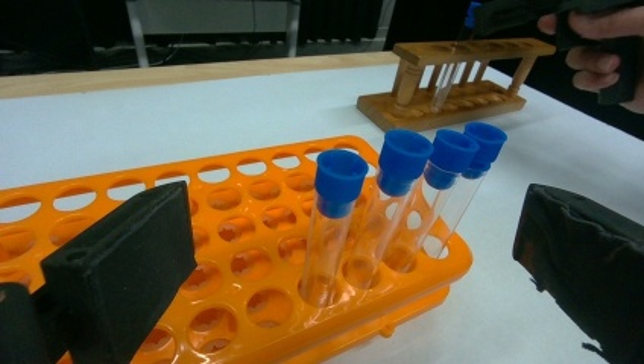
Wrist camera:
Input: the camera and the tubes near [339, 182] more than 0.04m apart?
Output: yes
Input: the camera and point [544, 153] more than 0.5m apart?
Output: no
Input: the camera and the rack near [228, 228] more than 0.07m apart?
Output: yes
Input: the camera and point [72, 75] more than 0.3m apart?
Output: yes
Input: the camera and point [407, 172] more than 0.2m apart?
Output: no
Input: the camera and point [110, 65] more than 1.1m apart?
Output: yes
